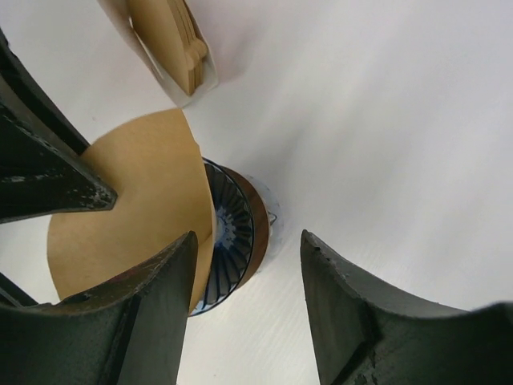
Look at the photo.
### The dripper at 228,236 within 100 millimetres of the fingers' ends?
yes

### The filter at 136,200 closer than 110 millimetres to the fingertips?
yes

